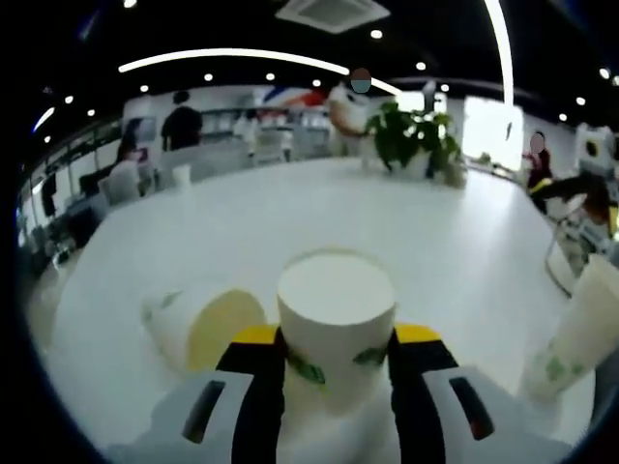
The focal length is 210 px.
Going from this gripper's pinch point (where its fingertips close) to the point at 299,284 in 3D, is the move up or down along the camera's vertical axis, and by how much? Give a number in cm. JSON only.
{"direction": "up", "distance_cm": 2.8}

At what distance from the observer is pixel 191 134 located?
1749mm

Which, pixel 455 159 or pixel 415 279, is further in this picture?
pixel 455 159

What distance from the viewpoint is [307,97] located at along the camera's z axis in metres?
4.579

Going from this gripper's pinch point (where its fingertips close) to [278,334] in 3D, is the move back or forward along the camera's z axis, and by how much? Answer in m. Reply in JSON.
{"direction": "back", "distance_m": 0.026}

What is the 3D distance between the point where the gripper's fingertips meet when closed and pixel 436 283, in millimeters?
157

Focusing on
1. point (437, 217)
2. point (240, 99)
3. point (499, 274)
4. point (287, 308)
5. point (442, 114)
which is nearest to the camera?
point (287, 308)

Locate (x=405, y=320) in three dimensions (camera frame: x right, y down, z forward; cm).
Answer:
(7.0, 7.7, 17.2)

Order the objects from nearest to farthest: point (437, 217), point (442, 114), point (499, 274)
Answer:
point (499, 274), point (437, 217), point (442, 114)

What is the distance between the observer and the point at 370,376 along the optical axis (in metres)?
0.090

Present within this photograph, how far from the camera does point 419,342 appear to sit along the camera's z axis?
0.264ft

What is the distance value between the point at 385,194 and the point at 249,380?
1.756ft

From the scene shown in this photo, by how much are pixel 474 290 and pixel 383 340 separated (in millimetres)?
189

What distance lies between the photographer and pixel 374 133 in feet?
2.335

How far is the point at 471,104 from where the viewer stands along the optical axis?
10.419ft

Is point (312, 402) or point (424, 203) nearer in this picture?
point (312, 402)

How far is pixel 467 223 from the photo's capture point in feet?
1.243

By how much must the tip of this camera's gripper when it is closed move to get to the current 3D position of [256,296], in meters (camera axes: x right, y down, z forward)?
(-0.075, 0.010, 0.075)

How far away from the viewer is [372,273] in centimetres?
10.2

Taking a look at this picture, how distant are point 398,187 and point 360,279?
23.29 inches

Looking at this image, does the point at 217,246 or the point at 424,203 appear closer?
the point at 217,246

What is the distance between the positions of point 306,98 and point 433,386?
5972 mm

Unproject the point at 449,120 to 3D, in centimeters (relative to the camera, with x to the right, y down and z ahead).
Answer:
(45.1, -44.9, 59.4)

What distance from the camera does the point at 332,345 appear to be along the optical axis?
7.8 centimetres

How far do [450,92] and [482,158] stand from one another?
2.054 meters

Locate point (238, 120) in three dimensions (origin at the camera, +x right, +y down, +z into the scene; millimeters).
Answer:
(-2302, -2923, 4114)

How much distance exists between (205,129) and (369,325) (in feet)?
17.868
